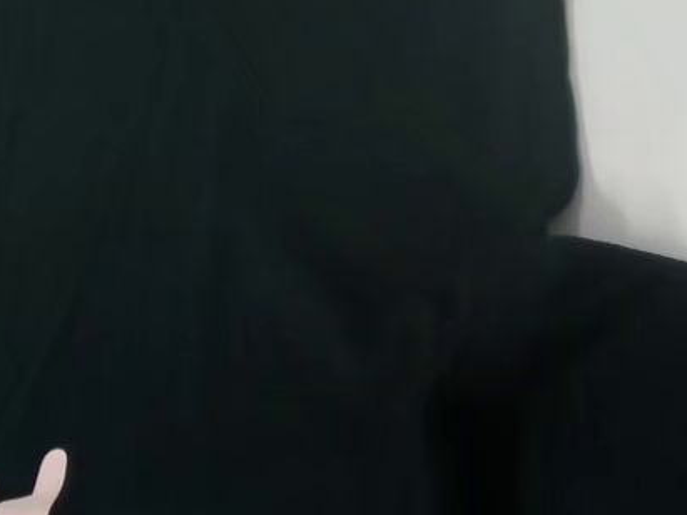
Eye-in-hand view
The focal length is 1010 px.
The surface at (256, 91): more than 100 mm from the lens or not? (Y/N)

Y

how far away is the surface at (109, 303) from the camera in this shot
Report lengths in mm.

350 mm

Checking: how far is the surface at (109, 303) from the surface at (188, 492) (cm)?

8 cm

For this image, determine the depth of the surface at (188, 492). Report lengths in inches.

12 in

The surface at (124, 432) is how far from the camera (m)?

0.32 m

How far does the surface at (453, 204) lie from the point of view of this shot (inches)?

11 in

